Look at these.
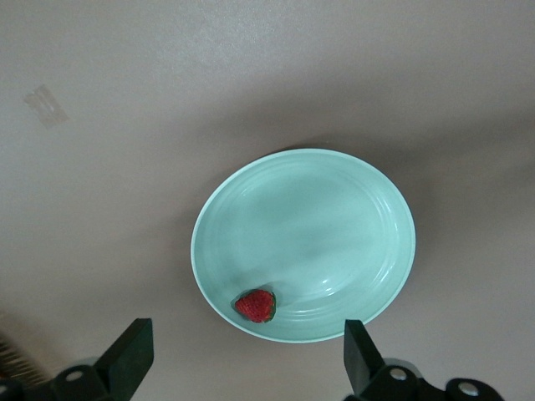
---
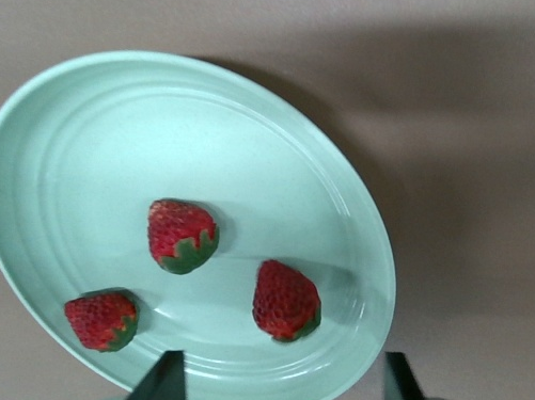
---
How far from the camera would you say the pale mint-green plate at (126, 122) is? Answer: 182mm
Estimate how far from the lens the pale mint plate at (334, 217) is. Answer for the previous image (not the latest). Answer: 295mm
